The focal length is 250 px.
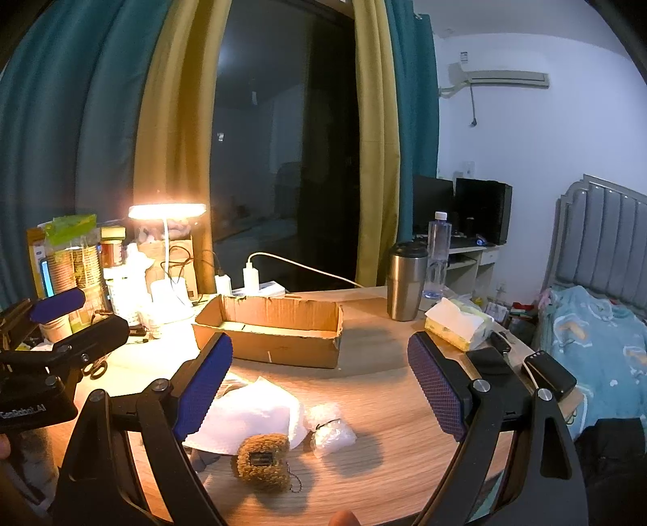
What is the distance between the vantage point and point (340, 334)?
372 millimetres

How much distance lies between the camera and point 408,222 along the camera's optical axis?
1.160 meters

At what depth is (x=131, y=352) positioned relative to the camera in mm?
367

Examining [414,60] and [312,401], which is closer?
[312,401]

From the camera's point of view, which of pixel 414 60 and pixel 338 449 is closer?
pixel 338 449

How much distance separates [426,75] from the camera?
49.06 inches

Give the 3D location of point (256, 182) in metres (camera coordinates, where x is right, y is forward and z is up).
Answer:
(-0.274, 1.019, 0.358)

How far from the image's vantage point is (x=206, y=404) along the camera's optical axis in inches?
3.12

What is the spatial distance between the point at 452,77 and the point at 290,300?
2.424 metres

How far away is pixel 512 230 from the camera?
153.1cm

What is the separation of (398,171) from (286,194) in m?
0.536

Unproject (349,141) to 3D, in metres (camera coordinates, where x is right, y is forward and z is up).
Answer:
(0.153, 1.179, 0.640)

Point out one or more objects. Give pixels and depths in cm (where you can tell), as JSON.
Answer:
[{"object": "brown plush", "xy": [263, 455], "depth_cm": 19.8}, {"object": "bed", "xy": [598, 344]}, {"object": "box", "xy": [271, 330]}, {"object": "white pouch", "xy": [250, 421], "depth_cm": 23.9}, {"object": "small clear bag", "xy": [329, 429]}]

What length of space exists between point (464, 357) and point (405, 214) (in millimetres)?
875

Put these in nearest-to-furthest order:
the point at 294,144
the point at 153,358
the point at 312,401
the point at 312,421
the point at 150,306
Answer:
the point at 312,421 < the point at 312,401 < the point at 153,358 < the point at 150,306 < the point at 294,144

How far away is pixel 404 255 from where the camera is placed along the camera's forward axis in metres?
0.481

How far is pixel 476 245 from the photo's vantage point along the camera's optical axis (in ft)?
4.442

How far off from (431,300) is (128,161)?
99.4 cm
